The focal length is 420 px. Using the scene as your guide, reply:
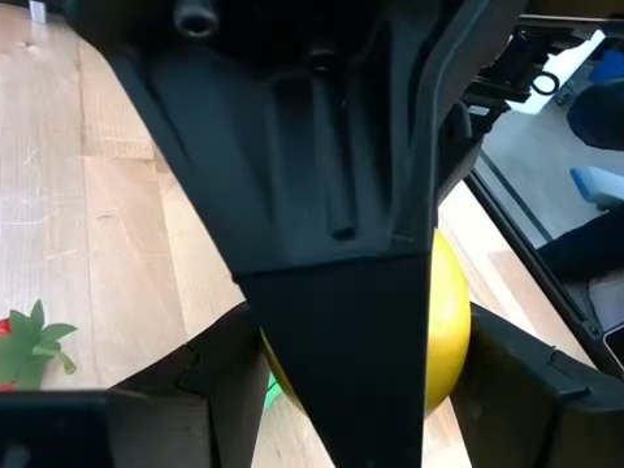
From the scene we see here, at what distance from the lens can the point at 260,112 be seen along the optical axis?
6.2cm

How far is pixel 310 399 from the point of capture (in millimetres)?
70

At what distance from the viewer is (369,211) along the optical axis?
6.2 centimetres

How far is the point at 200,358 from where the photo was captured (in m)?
0.068

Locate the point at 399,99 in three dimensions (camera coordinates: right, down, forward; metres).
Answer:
(0.013, -0.019, 0.061)

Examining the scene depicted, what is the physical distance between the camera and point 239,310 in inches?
3.62

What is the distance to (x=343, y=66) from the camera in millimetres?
61

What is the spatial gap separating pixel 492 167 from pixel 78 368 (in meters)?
2.599

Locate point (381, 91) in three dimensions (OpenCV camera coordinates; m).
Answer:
(0.010, -0.021, 0.061)

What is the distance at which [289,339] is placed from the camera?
67 mm

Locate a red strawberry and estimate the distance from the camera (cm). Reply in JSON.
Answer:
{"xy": [9, 351], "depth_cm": 17.5}

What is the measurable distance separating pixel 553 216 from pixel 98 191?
8.281 feet

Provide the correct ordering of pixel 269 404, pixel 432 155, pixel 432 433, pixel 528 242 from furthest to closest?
pixel 528 242 > pixel 432 433 > pixel 269 404 > pixel 432 155

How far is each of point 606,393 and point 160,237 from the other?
0.836 feet

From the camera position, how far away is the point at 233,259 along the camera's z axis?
2.55 inches

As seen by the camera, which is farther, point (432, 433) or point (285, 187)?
point (432, 433)

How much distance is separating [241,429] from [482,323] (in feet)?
0.167

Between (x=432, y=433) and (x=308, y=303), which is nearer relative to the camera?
(x=308, y=303)
